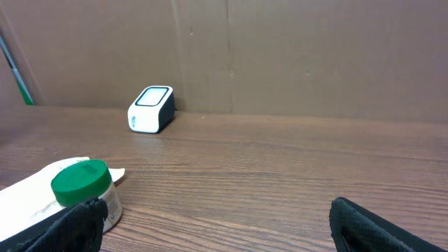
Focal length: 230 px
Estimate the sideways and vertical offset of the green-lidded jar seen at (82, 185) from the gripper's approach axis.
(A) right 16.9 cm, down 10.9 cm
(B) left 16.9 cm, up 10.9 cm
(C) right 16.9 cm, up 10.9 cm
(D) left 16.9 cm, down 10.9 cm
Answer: D
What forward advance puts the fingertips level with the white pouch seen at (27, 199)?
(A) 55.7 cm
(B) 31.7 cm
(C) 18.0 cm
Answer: C
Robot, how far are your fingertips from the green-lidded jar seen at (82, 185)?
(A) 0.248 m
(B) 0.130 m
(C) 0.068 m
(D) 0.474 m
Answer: A
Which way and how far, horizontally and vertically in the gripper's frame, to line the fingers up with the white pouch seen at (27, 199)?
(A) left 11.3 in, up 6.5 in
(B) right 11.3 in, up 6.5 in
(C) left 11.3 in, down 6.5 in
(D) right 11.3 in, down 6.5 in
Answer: C
